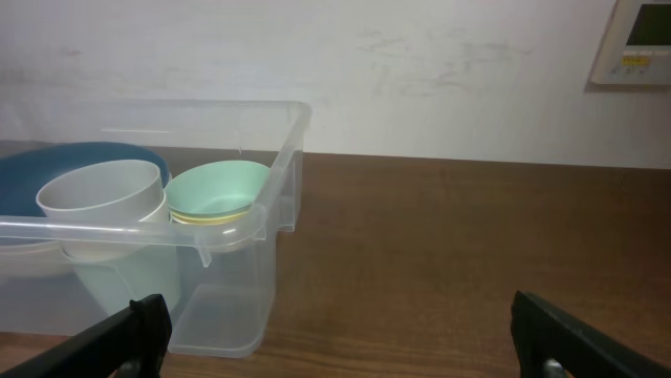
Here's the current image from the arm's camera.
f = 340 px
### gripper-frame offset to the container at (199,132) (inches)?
7.0 inches to the left, 1.9 inches down, 14.2 inches forward

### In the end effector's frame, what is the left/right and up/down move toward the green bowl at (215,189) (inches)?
5.8 inches to the left, 4.1 inches down

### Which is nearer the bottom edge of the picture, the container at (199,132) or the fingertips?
The fingertips

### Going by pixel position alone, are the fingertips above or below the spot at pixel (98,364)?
Above

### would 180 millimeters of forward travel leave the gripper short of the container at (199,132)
Yes

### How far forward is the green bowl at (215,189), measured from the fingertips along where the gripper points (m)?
~0.307 meters

